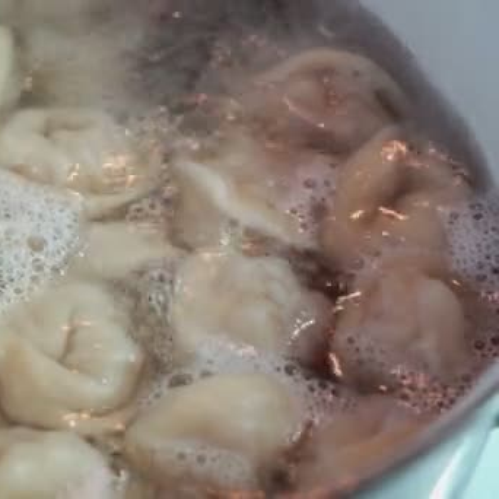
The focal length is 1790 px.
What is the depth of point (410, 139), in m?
0.486
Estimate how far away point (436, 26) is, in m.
0.502
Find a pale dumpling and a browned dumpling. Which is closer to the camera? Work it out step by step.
Pale dumpling: pixel (215, 431), depth ≈ 40.7 cm
Browned dumpling: pixel (324, 99), depth ≈ 49.2 cm
Depths: 40.7 < 49.2
Closer to the camera: pale dumpling
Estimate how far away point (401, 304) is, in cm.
43.8
